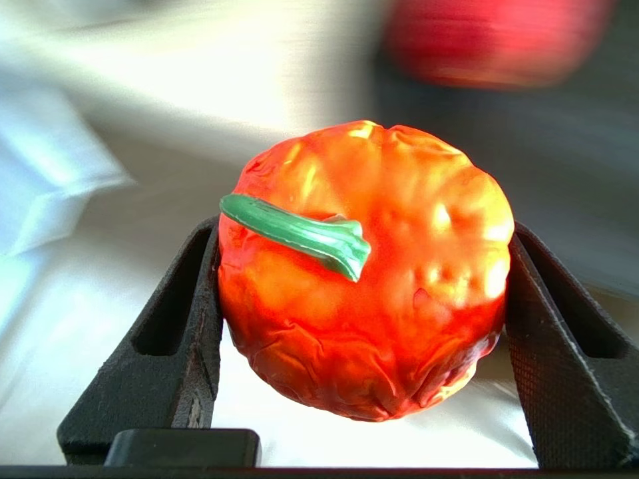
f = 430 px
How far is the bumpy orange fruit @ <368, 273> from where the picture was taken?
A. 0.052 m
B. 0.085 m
B
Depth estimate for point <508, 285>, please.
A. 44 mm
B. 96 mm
B
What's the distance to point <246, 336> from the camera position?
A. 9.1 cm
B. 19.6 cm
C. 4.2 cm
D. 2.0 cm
A
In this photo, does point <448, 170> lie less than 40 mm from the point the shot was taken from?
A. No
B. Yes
A
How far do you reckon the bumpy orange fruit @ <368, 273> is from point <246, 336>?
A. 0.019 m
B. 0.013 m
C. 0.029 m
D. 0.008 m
C
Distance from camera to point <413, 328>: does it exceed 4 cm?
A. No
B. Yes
B
